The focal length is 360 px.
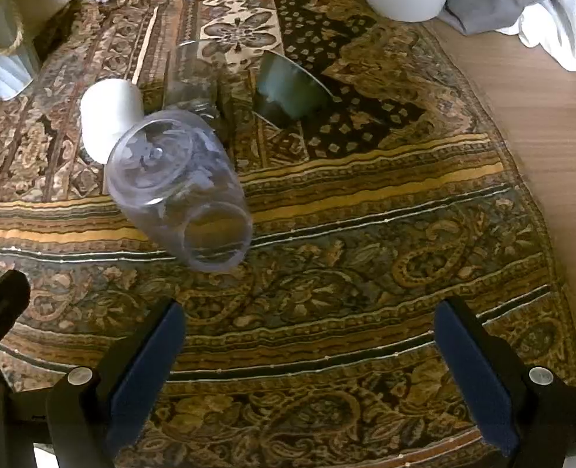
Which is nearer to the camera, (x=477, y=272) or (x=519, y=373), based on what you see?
(x=519, y=373)

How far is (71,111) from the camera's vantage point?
387 mm

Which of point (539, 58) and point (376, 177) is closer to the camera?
point (376, 177)

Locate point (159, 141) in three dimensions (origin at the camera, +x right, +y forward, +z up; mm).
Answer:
(-67, 174, 47)

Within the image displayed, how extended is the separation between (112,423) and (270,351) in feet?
0.612

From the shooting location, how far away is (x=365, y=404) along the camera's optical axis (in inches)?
8.80

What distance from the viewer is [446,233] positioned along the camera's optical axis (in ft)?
0.862

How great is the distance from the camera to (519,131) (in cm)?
29.1

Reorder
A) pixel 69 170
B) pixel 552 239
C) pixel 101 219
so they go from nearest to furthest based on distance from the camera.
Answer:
pixel 552 239, pixel 101 219, pixel 69 170

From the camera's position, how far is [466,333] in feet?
0.292

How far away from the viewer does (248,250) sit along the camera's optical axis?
0.917 feet

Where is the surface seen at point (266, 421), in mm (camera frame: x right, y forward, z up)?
(-17, 228, -131)

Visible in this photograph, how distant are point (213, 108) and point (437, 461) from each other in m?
0.316

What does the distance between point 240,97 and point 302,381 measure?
27.2 centimetres

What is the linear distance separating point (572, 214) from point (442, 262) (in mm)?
142

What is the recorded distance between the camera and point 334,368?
23.7 cm

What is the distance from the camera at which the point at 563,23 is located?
304mm

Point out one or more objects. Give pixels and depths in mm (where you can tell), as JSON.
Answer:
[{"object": "metal cup", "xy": [292, 91], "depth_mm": 283}, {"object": "white cup", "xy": [109, 115], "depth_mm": 289}, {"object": "glass", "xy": [196, 82]}]
